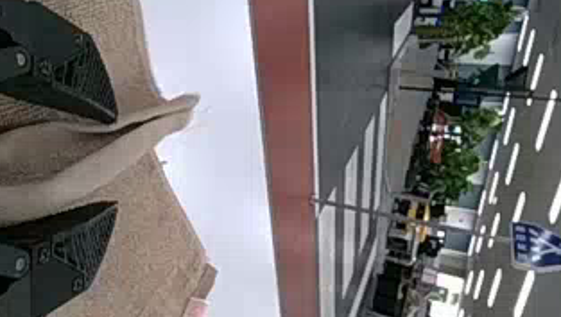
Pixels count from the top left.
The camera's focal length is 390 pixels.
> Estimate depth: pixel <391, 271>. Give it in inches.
346.9 in.
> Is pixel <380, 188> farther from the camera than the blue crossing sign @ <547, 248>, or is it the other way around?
Pixel <380, 188>.
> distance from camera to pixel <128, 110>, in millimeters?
286 mm.
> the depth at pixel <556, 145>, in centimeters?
665.3 cm.
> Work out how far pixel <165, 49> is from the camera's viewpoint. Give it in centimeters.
31.8 cm.
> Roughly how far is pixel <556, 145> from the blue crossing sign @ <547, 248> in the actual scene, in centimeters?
478.0 cm.
